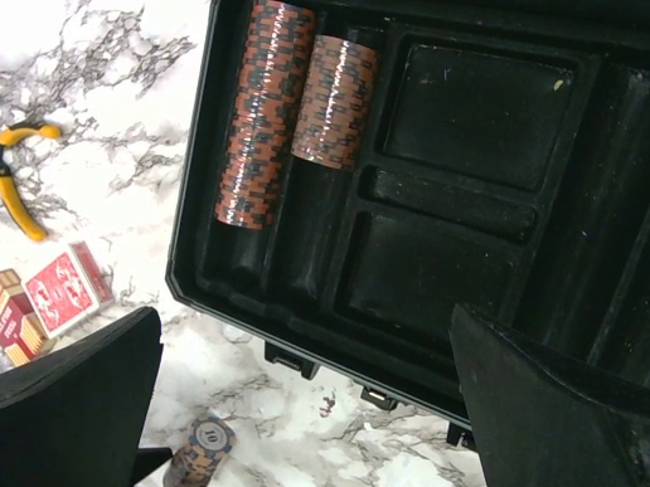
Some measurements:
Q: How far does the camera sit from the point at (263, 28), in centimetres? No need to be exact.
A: about 28 centimetres
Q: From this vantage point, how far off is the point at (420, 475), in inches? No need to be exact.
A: about 14 inches
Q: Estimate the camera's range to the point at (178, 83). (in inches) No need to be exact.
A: about 15 inches
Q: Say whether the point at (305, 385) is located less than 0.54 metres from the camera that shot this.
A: yes
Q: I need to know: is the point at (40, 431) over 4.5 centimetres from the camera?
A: yes
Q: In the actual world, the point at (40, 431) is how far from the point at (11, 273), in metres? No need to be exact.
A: about 0.51 metres
